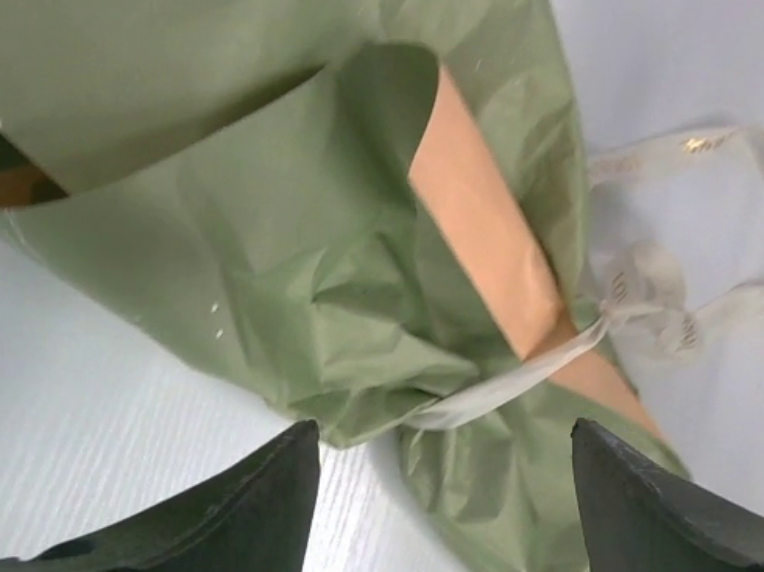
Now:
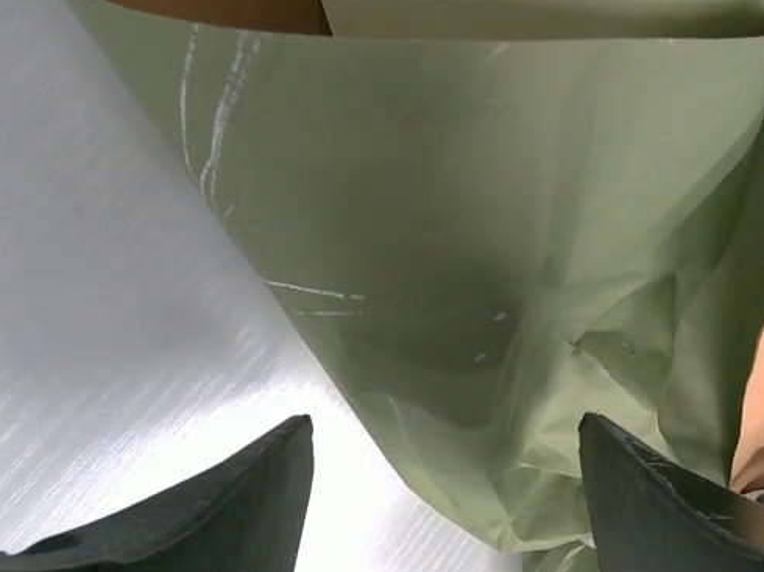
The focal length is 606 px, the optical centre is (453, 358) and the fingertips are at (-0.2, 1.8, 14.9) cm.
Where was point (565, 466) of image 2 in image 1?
[365, 382]
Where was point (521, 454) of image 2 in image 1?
[318, 384]
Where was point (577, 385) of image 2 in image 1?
[334, 327]
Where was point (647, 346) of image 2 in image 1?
[379, 284]
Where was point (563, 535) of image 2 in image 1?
[381, 425]
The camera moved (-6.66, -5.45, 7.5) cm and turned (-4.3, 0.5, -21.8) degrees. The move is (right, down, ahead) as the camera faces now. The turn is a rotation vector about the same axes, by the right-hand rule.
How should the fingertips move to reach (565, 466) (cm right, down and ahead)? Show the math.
In image 1: (365, 382)
Lens distortion: small
With the camera's turn undone = (365, 382) rotated by (4.3, -0.5, 21.8) degrees = (365, 302)
Shift in x = 365 - 565 = -200 px
Pixels from centre = 365 - 453 = -88 px
Depth = (focal length × move right - pixels from centre × move ahead) / shift = (606 × (-6.66) - (-88) × 7.5) / (-200) = (-4035.96 - (-660)) / (-200) = -3375.96 / (-200) = 16.9 cm
Right of the camera = (x - centre x) × depth / focal length = (565 - 453) × 16.9 / 606 = 3.1 cm
Down from the camera = (y - centre y) × depth / focal length = (466 - 358) × 16.9 / 606 = 3.0 cm
Offset = (right, down, depth) - fingertips = (3.1, 3.0, 16.9) - (-0.2, 1.8, 14.9) = (3.3, 1.2, 2.0) cm
Would closing now pinch that exact spot? no
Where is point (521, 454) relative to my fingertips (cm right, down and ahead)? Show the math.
In image 1: (318, 384)
Lens distortion: small
With the camera's turn undone = (318, 384) rotated by (4.3, -0.5, 21.8) degrees = (321, 286)
Shift in x = 321 - 521 = -200 px
Pixels from centre = 321 - 453 = -132 px
Depth = (focal length × move right - pixels from centre × move ahead) / shift = (606 × (-6.66) - (-132) × 7.5) / (-200) = (-4035.96 - (-990)) / (-200) = -3045.96 / (-200) = 15.2 cm
Right of the camera = (x - centre x) × depth / focal length = (521 - 453) × 15.2 / 606 = 1.7 cm
Down from the camera = (y - centre y) × depth / focal length = (454 - 358) × 15.2 / 606 = 2.4 cm
Offset = (right, down, depth) - fingertips = (1.7, 2.4, 15.2) - (-0.2, 1.8, 14.9) = (1.9, 0.6, 0.3) cm
Would closing now pinch that exact spot? yes
